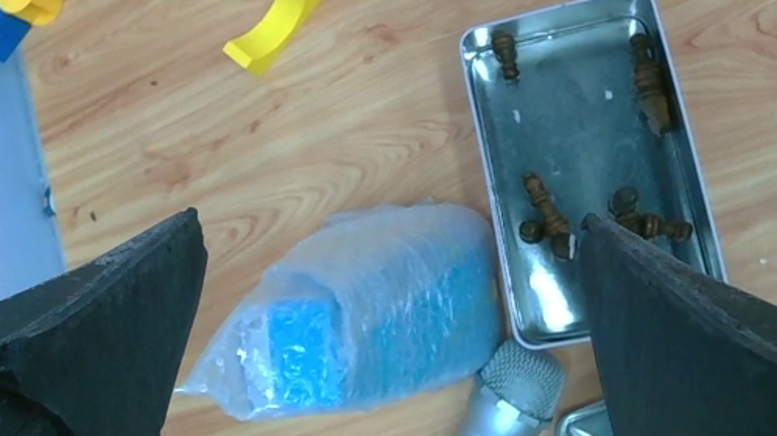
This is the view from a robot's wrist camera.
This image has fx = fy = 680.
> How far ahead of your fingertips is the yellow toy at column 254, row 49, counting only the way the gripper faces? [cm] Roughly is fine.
27
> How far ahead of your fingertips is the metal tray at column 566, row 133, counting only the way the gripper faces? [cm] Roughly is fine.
20
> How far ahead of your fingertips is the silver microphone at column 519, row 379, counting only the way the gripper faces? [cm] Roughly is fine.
5
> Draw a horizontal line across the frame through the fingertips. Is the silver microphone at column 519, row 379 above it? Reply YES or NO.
NO
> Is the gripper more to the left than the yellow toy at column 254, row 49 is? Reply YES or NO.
NO
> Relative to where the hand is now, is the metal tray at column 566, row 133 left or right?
right
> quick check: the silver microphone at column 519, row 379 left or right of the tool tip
right
